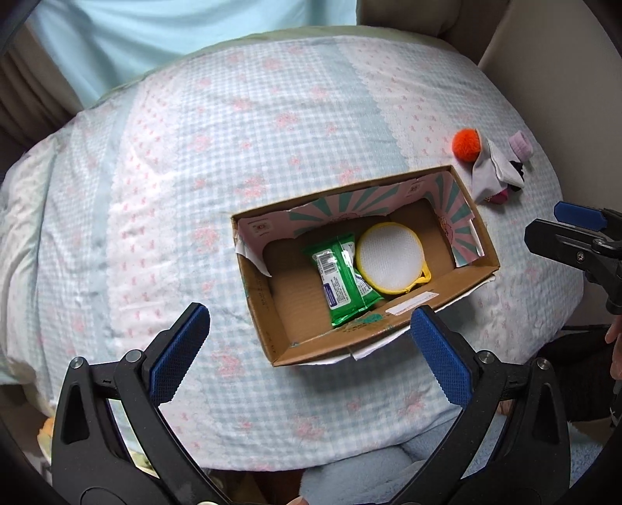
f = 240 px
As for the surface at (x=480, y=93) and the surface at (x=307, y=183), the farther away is the surface at (x=480, y=93).
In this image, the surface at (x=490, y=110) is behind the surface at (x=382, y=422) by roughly 19.0 centimetres.
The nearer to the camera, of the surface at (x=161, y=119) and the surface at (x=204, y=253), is the surface at (x=204, y=253).
